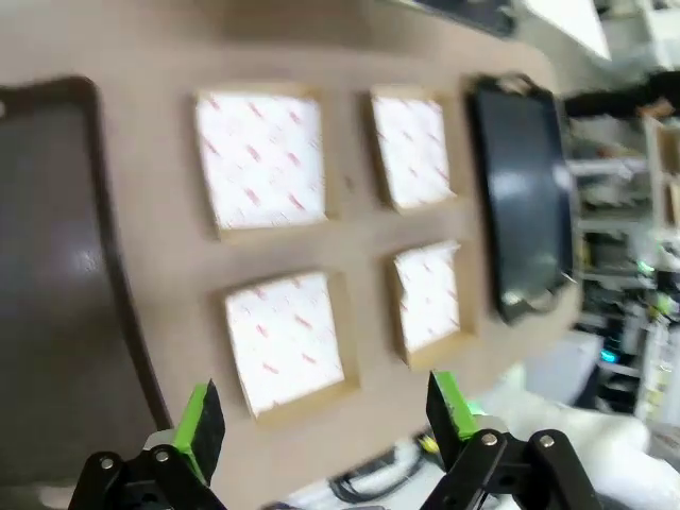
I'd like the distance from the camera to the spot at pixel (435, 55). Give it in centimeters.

48.6 centimeters

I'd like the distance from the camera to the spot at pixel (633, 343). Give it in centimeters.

185.4 centimeters

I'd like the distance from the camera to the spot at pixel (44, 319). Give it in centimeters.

27.2 centimeters

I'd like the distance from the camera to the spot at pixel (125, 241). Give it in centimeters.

31.0 centimeters

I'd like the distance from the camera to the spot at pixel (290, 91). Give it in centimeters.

38.0 centimeters

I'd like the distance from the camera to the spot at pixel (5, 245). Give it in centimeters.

24.8 centimeters

